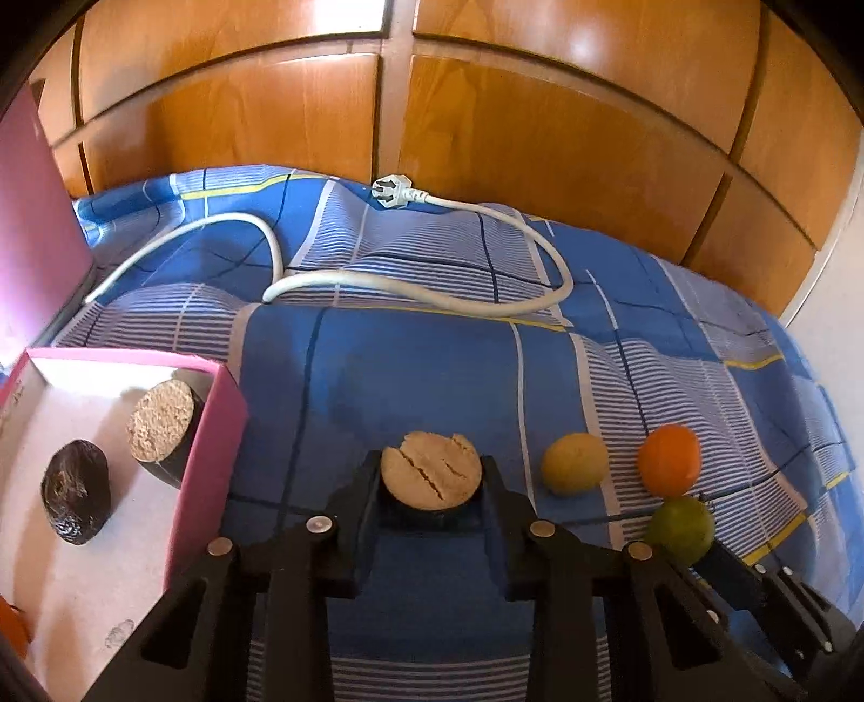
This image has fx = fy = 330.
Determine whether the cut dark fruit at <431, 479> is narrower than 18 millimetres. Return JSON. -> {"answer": false}
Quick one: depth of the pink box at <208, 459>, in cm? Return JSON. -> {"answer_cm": 8.5}
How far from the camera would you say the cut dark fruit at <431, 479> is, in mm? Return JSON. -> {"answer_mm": 100}
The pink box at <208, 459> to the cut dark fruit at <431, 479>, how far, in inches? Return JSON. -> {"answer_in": 2.8}
